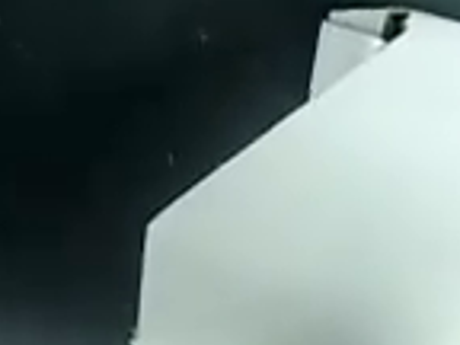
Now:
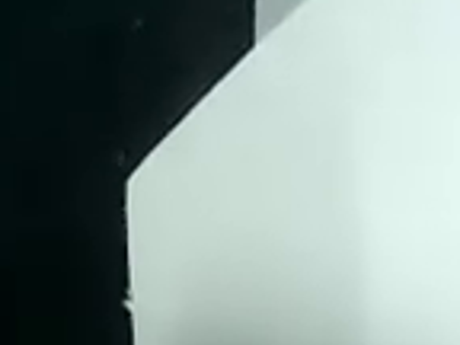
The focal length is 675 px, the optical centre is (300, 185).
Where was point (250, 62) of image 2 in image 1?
[292, 123]
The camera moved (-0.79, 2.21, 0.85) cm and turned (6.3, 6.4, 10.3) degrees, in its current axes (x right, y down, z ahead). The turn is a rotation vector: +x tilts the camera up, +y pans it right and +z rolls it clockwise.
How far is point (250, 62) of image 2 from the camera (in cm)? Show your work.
Match in image 1: (292, 123)
Lens distortion: small
With the camera's turn undone = (292, 123) rotated by (-6.3, -6.4, -10.3) degrees = (212, 206)
Disparity in y = 206 - 62 = 144 px
Pixels from centre = 206 - 185 = 21 px
Depth = (focal length * move down - pixels from centre * move ahead) / disparity = (675 * 2.21 - 21 * 0.85) / 144 = (1491.75 - 17.85) / 144 = 1473.9 / 144 = 10.2 cm
